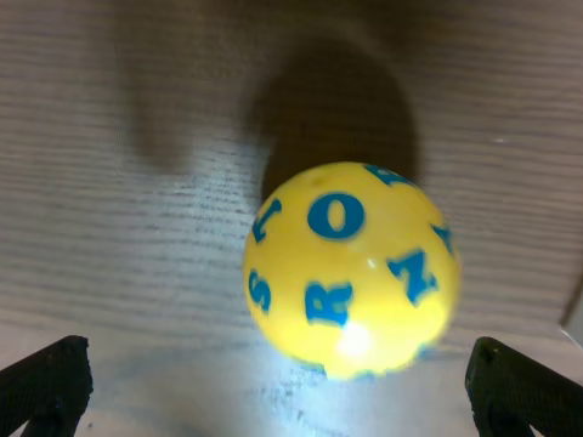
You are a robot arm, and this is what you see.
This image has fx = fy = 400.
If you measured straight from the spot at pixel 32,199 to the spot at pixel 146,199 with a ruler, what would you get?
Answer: 4.4 cm
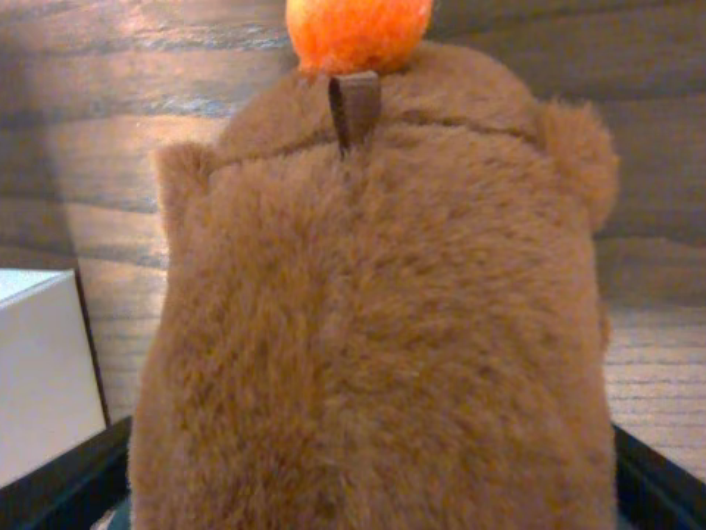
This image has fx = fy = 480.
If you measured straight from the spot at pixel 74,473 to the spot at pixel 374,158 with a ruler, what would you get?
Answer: 6.2 cm
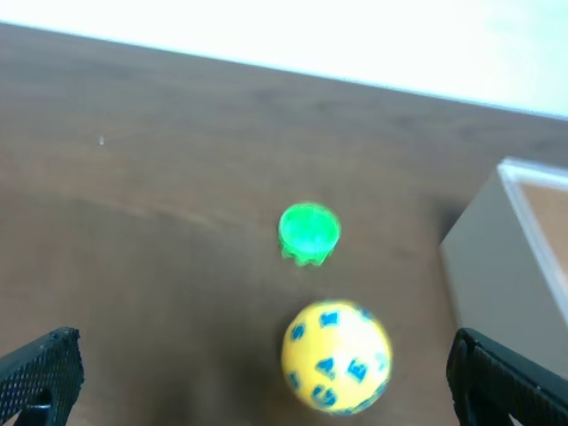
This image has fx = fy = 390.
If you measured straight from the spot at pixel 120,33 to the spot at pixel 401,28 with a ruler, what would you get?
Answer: 42.1 cm
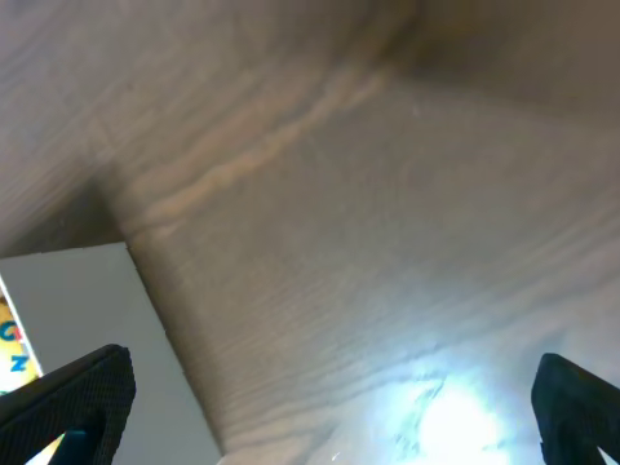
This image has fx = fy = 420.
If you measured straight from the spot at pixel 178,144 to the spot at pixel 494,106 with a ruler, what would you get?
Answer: 22.1 cm
